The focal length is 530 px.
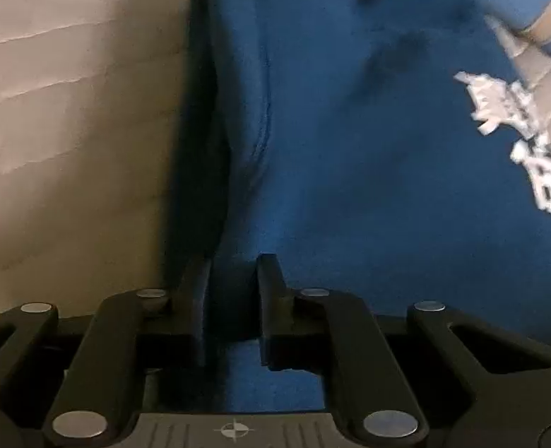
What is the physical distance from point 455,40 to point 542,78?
339 millimetres

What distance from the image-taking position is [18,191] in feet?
0.739

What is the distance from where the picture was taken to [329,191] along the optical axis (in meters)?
0.222

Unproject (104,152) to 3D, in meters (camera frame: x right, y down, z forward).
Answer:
(-0.087, -0.035, 0.258)

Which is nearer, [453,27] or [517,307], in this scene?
[517,307]

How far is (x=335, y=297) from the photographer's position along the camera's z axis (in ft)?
0.349

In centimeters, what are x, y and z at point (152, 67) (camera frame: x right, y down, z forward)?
(-7.5, -9.5, 30.6)

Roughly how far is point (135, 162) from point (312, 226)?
10.8 centimetres

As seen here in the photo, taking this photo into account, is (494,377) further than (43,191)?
No

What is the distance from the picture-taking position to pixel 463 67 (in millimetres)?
319

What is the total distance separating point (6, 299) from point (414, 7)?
1.161ft

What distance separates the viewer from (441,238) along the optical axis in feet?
0.723

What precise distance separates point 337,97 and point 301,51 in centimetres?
3.4

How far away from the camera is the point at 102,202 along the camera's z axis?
0.243 m

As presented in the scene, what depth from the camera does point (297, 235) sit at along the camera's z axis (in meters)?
0.200

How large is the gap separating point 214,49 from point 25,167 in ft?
0.371

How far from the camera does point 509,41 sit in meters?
0.604

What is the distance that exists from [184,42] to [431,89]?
0.533 ft

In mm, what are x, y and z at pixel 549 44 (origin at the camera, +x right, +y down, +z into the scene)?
(378, -227, 614)

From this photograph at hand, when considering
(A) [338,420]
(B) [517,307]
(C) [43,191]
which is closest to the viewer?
(A) [338,420]

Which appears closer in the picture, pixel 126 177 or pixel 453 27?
pixel 126 177

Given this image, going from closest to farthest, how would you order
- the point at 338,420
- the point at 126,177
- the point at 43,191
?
the point at 338,420, the point at 43,191, the point at 126,177

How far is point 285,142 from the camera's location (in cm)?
23.1
